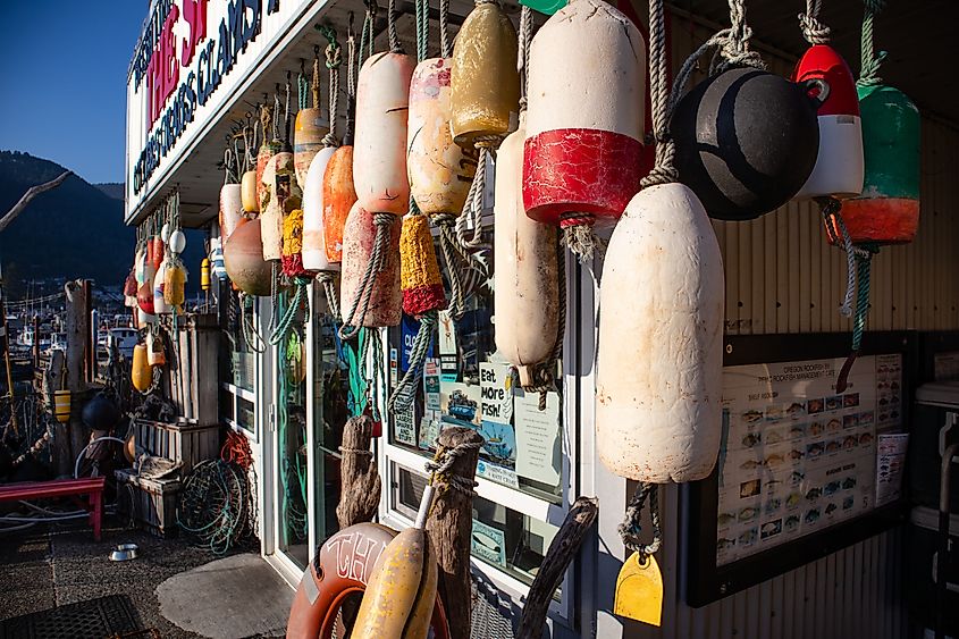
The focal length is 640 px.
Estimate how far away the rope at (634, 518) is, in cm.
105.6
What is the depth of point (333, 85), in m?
2.068
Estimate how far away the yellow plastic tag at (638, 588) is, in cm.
122.5
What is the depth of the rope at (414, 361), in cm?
160.7
